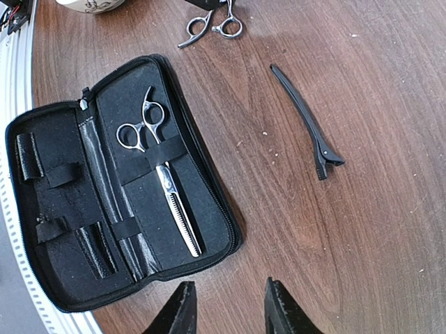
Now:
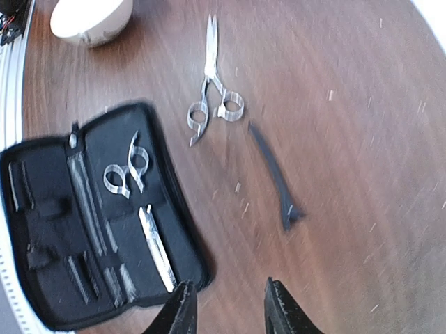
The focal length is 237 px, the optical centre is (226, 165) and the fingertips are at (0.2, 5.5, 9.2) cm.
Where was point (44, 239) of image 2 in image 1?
[54, 210]
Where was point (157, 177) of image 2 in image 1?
[174, 129]
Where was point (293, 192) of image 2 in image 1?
[325, 136]
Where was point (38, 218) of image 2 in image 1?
[48, 189]
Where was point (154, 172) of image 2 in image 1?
[171, 124]
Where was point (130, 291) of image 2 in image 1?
[149, 263]
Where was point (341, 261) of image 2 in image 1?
[385, 213]
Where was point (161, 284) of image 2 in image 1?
[184, 251]
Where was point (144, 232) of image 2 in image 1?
[163, 193]
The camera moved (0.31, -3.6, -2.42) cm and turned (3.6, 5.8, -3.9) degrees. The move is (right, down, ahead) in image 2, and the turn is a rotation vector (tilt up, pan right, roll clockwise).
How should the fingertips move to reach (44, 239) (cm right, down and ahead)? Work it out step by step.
Match in image 1: (54, 210)
Lens distortion: too large to triangulate
Depth by eye ≈ 19.4 cm
Right of the camera ≈ -19.7 cm
Down from the camera ≈ 8.0 cm
From the fingertips = (right, down, depth) − fingertips = (-19.7, 8.0, 19.4) − (0.2, 5.5, 9.2) = (-19.9, 2.5, 10.2) cm
Between the fingers? no
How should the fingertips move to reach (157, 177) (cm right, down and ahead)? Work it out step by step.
Match in image 1: (174, 129)
Lens distortion: small
Without the rotation = (174, 129) rotated by (-3.6, -5.8, 3.9) degrees = (151, 139)
Disparity in y = 139 − 177 = -38 px
Pixels from centre = 139 − 165 = -26 px
Depth = (focal length × move down − pixels from centre × move ahead) / disparity = (237 × (-3.6) − (-26) × (-2.42)) / (-38) = (-853.2 − 62.92) / (-38) = -916.12 / (-38) = 24.1 cm
Right of the camera ≈ -7.3 cm
Down from the camera ≈ 1.2 cm
From the fingertips = (right, down, depth) − fingertips = (-7.3, 1.2, 24.1) − (0.2, 5.5, 9.2) = (-7.5, -4.3, 14.9) cm
Between the fingers? no
